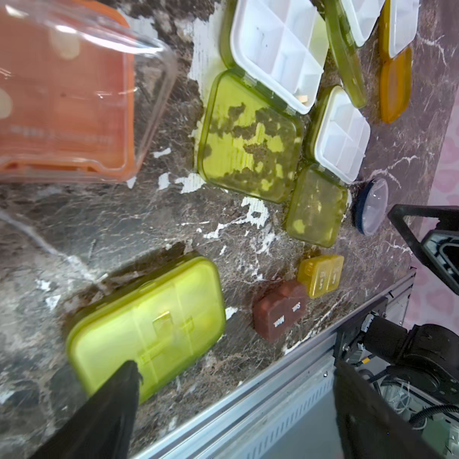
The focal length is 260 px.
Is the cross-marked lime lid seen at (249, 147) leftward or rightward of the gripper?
Right
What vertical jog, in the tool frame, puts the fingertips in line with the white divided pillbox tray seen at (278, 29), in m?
0.12 m up
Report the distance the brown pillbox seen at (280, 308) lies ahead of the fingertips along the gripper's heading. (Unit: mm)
123 mm
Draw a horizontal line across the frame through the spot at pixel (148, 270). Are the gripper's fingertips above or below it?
Below
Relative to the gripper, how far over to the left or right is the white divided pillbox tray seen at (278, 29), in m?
0.03 m to the right
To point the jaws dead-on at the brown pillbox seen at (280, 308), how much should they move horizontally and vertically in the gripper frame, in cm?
4 cm to the right, then 9 cm down
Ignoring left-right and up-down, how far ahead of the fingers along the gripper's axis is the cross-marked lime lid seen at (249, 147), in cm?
14 cm
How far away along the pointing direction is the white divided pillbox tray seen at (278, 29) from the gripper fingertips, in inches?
6 in
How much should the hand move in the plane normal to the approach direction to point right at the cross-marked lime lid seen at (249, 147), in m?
0.01 m to the right, then 0.05 m up
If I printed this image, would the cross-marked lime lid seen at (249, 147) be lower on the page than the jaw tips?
No
